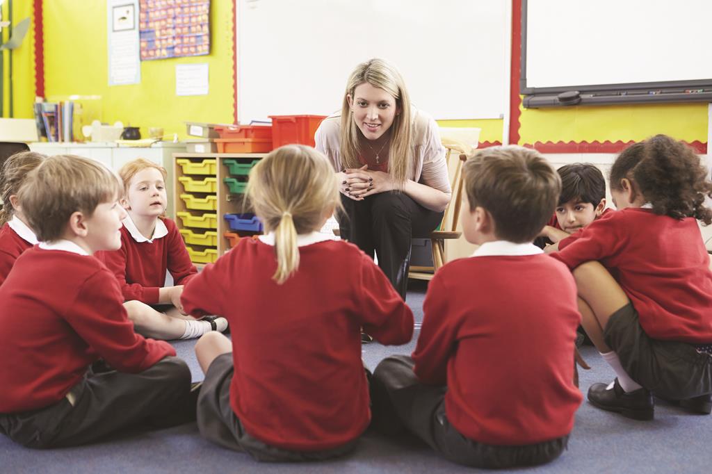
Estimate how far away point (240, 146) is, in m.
3.76
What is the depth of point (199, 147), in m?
3.92
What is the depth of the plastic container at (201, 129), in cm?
389.1
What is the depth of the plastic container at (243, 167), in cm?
378.7
